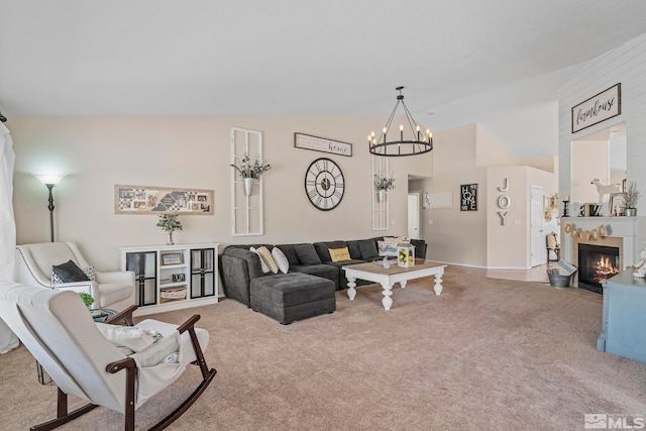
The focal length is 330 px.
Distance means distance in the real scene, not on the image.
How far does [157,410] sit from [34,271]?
2358 mm

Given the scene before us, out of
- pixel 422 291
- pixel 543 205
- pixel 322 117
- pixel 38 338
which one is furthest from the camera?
pixel 543 205

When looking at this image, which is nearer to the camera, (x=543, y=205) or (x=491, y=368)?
(x=491, y=368)

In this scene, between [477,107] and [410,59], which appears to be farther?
[477,107]

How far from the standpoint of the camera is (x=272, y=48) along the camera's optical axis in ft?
10.0

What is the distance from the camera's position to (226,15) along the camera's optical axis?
2402 mm

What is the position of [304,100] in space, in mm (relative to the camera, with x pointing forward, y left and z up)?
(4871, 275, 1697)

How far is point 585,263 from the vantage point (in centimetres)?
548

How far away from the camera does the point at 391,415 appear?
2068 millimetres

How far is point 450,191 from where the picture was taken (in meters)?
8.68

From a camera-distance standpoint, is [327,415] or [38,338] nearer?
[38,338]

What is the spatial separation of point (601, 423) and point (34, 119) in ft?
19.3

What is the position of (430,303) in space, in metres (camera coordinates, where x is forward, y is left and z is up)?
(4.68, -1.52, -1.25)

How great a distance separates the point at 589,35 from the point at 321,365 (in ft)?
15.7

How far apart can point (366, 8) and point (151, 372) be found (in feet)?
9.86

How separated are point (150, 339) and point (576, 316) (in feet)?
15.3

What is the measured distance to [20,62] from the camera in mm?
2424

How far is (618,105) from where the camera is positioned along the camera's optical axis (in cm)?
464

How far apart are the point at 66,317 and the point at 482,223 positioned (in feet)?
26.9

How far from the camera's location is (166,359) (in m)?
2.02

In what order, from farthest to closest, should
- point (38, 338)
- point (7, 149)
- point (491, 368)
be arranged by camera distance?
point (7, 149), point (491, 368), point (38, 338)

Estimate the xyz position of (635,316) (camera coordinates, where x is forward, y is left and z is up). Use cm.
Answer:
(279, -264, -85)

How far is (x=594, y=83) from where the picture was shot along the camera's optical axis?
5059 mm
